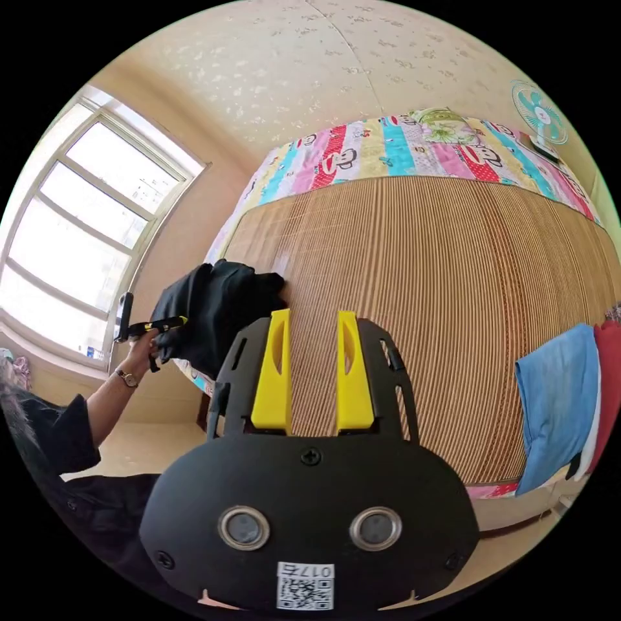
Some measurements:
Estimate the camera's range to the pants at (x=213, y=310).
[1] 20.0 centimeters
[2] 43.9 centimeters
Answer: [2]
Estimate how far from the lens the spot at pixel (x=383, y=218) is.
[1] 108.2 centimeters
[2] 67.3 centimeters
[3] 26.0 centimeters
[4] 41.8 centimeters
Answer: [4]
What is the direct line distance between the pants at (x=213, y=310) and the spot at pixel (x=321, y=398)?
[1] 9.8 centimeters
[2] 34.2 centimeters
[3] 18.3 centimeters
[4] 5.3 centimeters
Answer: [2]
Which one is more distant from the lens: the spot at pixel (x=224, y=172) or the spot at pixel (x=326, y=251)?
[1] the spot at pixel (x=326, y=251)
[2] the spot at pixel (x=224, y=172)
Answer: [2]
How far does the spot at pixel (x=383, y=218) sit from the spot at pixel (x=203, y=184)?
[1] 137.7 centimeters
[2] 257.6 centimeters
Answer: [1]
Is it more than 200 centimeters from the camera to the spot at pixel (x=173, y=262)?
[1] No
[2] Yes
Answer: [1]
Does the camera see the spot at pixel (x=456, y=414) at a greater distance than the spot at pixel (x=321, y=398)?
[1] No
[2] Yes
Answer: [1]
Quick one: depth of the spot at pixel (x=203, y=184)?
[1] 100.9 centimeters
[2] 50.5 centimeters
Answer: [1]
